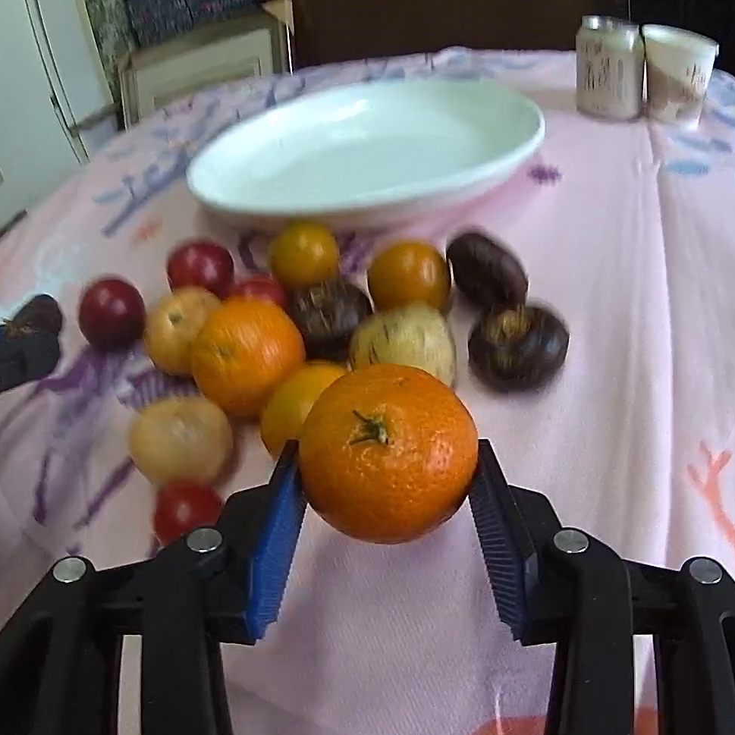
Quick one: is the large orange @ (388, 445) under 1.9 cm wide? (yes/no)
no
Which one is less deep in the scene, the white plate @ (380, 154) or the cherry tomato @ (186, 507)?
cherry tomato
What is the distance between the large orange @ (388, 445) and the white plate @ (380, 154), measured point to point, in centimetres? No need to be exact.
30
